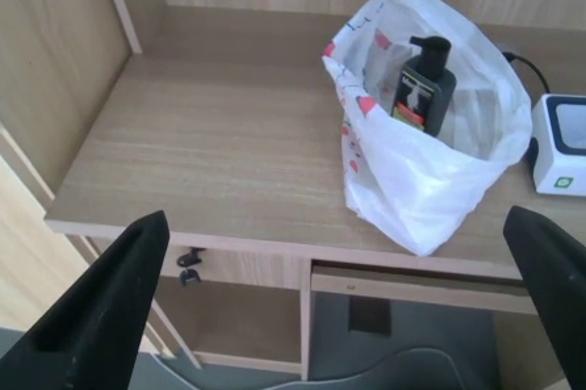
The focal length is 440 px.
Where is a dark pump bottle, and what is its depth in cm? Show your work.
Position in the image: (427, 79)
Edge pixels: (401, 76), (452, 90)
Size in pixels = √((452 - 401)² + (90 - 76)²) = 53 px
Actual size ≈ 6.2 cm
Depth = focal length × actual size / size in pixels = 440 × 6.2 / 53 = 51.5 cm
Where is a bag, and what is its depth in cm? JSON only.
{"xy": [418, 176], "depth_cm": 42.8}
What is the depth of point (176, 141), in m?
0.585
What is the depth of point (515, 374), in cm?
103.3
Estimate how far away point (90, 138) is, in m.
0.587
